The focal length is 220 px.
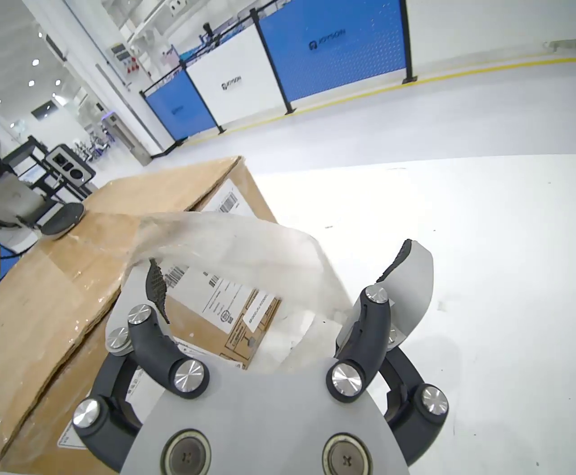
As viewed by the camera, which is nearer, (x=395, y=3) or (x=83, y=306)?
(x=83, y=306)

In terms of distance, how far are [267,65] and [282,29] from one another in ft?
1.540

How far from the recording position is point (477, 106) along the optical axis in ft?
4.676

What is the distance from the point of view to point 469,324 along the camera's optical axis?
0.559 ft

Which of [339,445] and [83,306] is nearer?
[339,445]

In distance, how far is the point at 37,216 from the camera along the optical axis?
271 millimetres

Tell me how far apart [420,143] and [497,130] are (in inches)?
17.21

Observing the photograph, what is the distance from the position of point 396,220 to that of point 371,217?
3.1 centimetres

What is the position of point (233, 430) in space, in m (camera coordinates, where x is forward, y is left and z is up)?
(0.048, 0.010, -0.046)

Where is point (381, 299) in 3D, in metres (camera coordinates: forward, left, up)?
(0.072, -0.035, -0.024)

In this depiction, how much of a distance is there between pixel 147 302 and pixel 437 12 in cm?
286.0

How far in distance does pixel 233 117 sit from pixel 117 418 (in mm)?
3986

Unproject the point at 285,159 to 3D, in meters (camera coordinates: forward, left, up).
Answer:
(2.101, -0.064, 0.691)

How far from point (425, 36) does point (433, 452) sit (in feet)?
9.409

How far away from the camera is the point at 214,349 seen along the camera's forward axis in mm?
176

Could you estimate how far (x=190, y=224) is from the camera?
0.430ft

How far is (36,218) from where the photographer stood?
0.268 m

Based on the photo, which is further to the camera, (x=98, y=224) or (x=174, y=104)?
(x=174, y=104)

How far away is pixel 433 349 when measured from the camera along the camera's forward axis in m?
0.171

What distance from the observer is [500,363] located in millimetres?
144

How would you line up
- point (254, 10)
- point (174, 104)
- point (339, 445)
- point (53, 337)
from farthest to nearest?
point (174, 104), point (254, 10), point (53, 337), point (339, 445)

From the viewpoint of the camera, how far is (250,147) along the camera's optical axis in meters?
2.701

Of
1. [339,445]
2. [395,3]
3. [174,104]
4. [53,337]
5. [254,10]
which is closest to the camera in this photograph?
[339,445]
